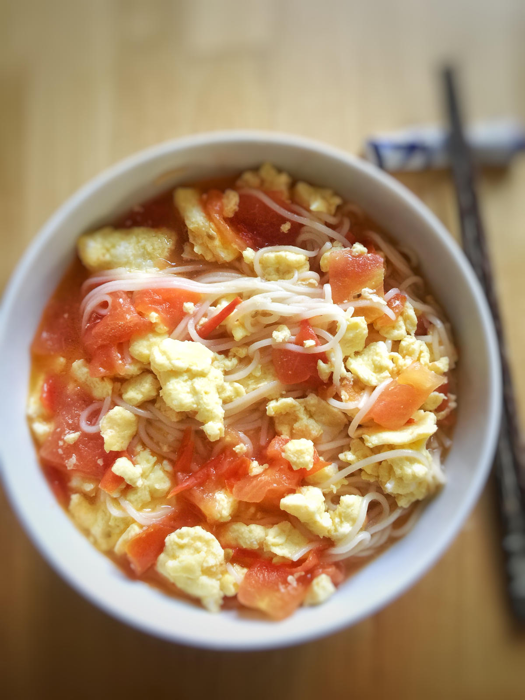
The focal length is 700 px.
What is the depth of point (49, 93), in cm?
31.4
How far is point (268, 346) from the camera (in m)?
0.239
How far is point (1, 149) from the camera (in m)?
0.311
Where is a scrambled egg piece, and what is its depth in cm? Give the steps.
Pixel: (192, 382)
Endpoints: (164, 340), (223, 435)
Size in the image = sqrt((223 - 164)^2 + (435 - 340)^2) = 112 px
True size ≈ 3.7 cm
Depth = focal length * true size / size in the image = 700 * 3.7 / 112 = 23.1 cm
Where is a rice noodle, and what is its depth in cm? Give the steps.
Pixel: (295, 216)
Endpoints: (241, 190), (349, 243)
Size in the image = sqrt((349 - 241)^2 + (243 - 190)^2) = 120 px
True size ≈ 4.3 cm
Depth = focal length * true size / size in the image = 700 * 4.3 / 120 = 25.1 cm
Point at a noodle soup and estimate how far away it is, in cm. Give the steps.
Pixel: (241, 391)
Endpoints: (234, 181), (255, 608)
Size in the image = sqrt((255 - 234)^2 + (608 - 181)^2) = 428 px
True size ≈ 14.7 cm
Depth = focal length * true size / size in the image = 700 * 14.7 / 428 = 24.0 cm
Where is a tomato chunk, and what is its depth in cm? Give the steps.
Pixel: (83, 446)
Endpoints: (60, 385), (86, 475)
Size in the image = sqrt((86 - 60)^2 + (475 - 385)^2) = 94 px
True size ≈ 3.3 cm
Depth = focal length * true size / size in the image = 700 * 3.3 / 94 = 24.6 cm
